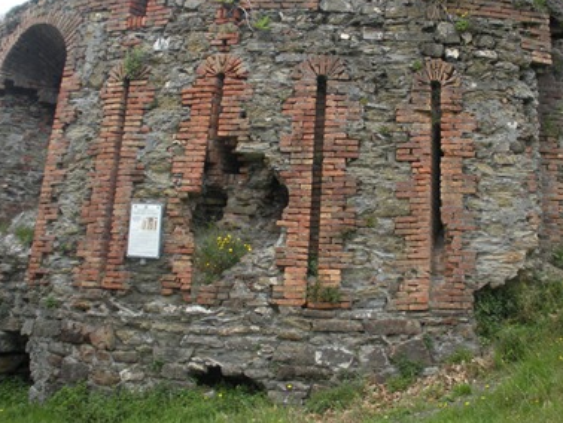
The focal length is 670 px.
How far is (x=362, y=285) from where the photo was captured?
24.2 ft

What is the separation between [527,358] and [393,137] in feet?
9.14

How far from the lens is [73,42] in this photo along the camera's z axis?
9229 millimetres

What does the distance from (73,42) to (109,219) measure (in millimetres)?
2701

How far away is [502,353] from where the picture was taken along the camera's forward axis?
6.91m

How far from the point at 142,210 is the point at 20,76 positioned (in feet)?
13.4

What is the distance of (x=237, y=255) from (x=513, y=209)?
3.21 m

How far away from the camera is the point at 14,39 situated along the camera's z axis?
10.3 meters

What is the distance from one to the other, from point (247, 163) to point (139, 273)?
5.92 ft

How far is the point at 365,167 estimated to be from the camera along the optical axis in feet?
24.9

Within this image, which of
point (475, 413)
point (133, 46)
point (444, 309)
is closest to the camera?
point (475, 413)

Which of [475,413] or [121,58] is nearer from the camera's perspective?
[475,413]

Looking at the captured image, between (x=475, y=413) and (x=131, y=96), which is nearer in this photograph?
(x=475, y=413)

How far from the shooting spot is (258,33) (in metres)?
8.15

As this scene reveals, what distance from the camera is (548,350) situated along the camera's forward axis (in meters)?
6.39

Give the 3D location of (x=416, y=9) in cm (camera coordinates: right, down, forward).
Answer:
(165, -247, 803)

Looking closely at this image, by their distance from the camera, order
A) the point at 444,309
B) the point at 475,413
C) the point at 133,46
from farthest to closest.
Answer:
the point at 133,46, the point at 444,309, the point at 475,413

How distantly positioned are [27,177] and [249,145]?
177 inches

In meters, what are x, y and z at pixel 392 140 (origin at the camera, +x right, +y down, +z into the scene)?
(1.28, -0.82, 7.66)

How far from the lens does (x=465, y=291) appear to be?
7351mm

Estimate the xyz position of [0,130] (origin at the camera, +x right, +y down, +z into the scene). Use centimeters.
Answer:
(-428, -125, 1045)

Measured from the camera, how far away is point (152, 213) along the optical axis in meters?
7.97
